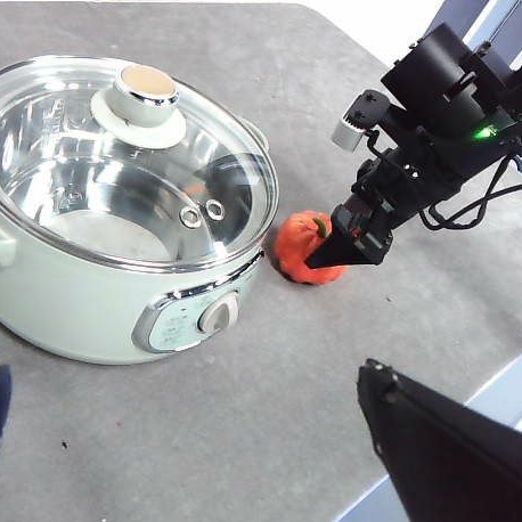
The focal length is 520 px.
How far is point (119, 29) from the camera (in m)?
0.836
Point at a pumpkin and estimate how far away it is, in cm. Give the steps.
Pixel: (302, 242)
Opposite edges: (294, 213), (319, 283)
Size in pixels = √((319 − 294)² + (283 − 213)²) = 74 px
True size ≈ 7.8 cm
Distance = focal length × true size / size in pixels = 520 × 7.8 / 74 = 54.8 cm
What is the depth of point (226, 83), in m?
0.814
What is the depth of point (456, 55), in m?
0.388
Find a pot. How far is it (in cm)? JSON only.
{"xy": [71, 290], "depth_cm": 34.1}
